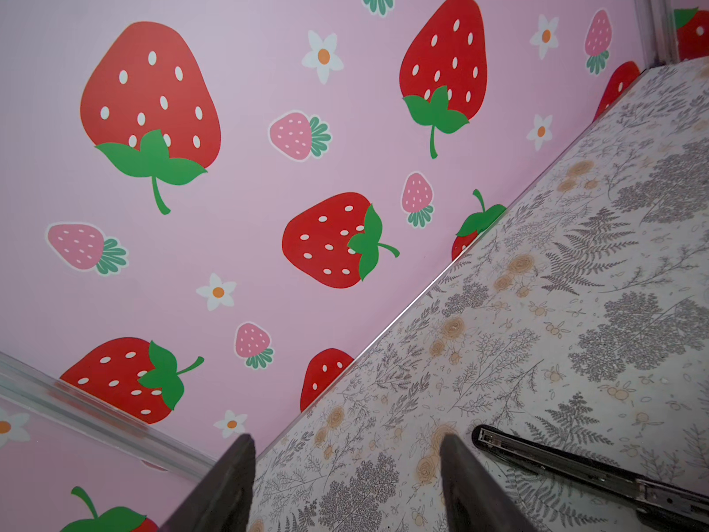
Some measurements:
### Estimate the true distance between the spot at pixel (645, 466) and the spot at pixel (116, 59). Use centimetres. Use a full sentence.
The estimated distance from the spot at pixel (116, 59) to the spot at pixel (645, 466) is 71.9 centimeters.

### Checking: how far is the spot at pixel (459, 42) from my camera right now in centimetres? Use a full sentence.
The camera sees the spot at pixel (459, 42) at a depth of 52.1 centimeters.

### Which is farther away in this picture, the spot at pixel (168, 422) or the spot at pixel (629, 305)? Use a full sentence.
When the spot at pixel (168, 422) and the spot at pixel (629, 305) are compared by camera distance, the farther is the spot at pixel (168, 422).

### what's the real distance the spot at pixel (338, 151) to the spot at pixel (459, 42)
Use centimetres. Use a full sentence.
The distance from the spot at pixel (338, 151) to the spot at pixel (459, 42) is 26.7 centimeters.

